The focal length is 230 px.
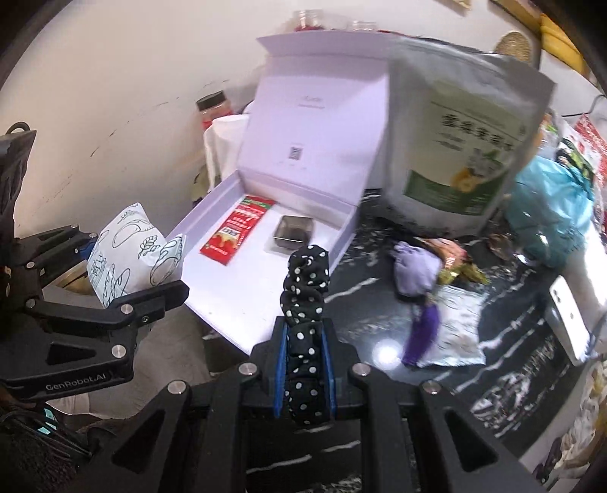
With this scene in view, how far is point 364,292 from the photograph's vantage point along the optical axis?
290mm

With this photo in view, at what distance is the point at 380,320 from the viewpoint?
10.55 inches

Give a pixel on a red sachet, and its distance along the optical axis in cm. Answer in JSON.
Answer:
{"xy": [237, 234], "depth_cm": 34.7}

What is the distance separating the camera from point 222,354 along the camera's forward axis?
0.27 metres

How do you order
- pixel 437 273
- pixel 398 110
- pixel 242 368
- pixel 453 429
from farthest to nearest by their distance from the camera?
pixel 437 273
pixel 398 110
pixel 242 368
pixel 453 429

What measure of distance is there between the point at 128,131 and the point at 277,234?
16.10 inches

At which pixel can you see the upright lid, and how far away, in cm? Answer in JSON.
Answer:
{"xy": [315, 137], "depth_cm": 28.8}

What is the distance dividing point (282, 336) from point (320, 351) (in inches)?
0.78

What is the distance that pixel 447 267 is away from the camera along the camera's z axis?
23.5 cm

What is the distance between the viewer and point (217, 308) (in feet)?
0.98

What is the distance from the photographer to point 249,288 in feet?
1.02

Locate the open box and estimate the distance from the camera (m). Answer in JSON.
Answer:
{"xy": [243, 288], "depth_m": 0.311}

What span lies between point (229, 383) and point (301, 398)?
4.1 centimetres

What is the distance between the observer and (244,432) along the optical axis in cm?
5.2

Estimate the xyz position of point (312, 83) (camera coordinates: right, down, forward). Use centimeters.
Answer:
(1.6, -26.1, 26.9)

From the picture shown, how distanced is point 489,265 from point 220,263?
42.1 cm

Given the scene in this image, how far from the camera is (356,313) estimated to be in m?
0.28

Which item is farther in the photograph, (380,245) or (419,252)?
(380,245)

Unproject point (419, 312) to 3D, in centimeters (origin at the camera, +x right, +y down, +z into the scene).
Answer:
(15.0, 6.5, 26.5)

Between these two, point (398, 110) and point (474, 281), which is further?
point (474, 281)
